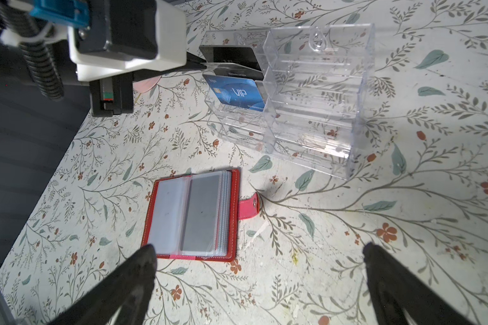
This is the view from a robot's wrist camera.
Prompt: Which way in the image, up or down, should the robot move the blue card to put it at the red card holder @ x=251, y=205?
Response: down

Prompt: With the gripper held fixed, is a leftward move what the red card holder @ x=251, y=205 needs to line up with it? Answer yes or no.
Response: no

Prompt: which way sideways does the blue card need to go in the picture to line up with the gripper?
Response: right

